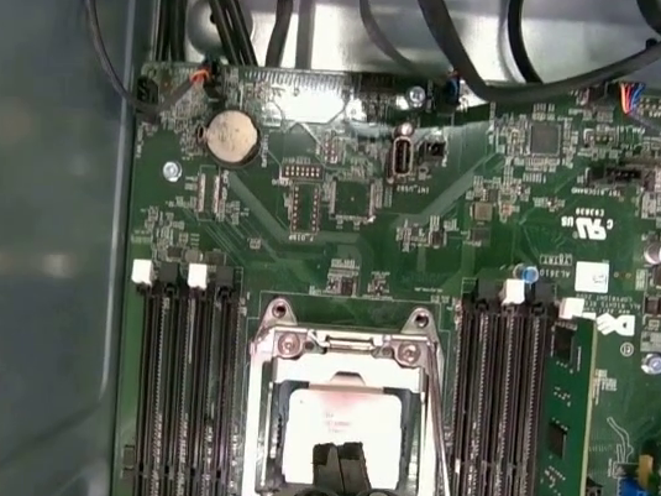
**Question:** How far does the camera sit from the spot at pixel (52,77), in inches? Roughly is fine.
**Answer:** About 5 inches

**Question:** The spot at pixel (293,287) — depth, in inches? Roughly is fine.
**Answer:** About 8 inches

**Question:** Estimate how far the spot at pixel (475,93) lies from the spot at pixel (512,134) in the physical scene. Give it in inches. Roughly is fine.
**Answer:** About 1 inch

**Question:** Give me the depth of the spot at pixel (407,466). Give it in inches. Roughly is fine.
**Answer:** About 8 inches

